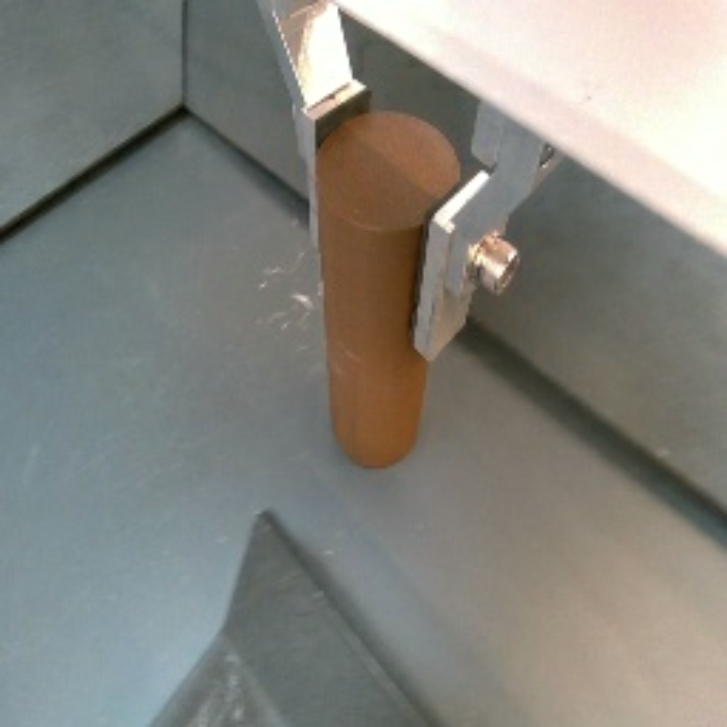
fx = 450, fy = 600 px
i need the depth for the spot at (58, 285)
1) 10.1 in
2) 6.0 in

1) 10.1 in

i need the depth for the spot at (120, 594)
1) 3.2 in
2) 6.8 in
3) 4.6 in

2) 6.8 in

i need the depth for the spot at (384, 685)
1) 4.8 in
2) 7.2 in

1) 4.8 in

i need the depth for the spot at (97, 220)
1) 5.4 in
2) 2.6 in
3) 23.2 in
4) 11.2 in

4) 11.2 in

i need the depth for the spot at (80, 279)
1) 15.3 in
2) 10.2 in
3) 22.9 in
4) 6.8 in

2) 10.2 in

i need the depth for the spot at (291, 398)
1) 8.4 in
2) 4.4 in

1) 8.4 in

